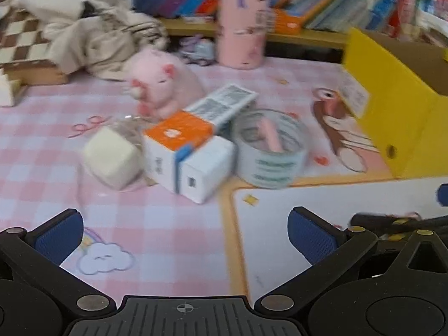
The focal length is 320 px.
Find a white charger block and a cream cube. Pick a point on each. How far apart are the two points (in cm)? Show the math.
White charger block: at (206, 168), depth: about 27.4 cm
Cream cube: at (110, 157), depth: about 29.6 cm
Offset across the image: about 9.0 cm
Depth offset = 29.6 - 27.4 = 2.2 cm
Straight-line distance = sqrt(offset across the image^2 + depth offset^2) = sqrt(9.0^2 + 2.2^2) = 9.3 cm
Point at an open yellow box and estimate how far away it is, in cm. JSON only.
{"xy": [425, 113], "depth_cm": 26.7}
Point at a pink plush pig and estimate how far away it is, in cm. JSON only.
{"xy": [162, 84], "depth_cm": 33.1}
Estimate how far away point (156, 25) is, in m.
0.529
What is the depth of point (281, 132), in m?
0.343
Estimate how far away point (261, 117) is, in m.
0.351
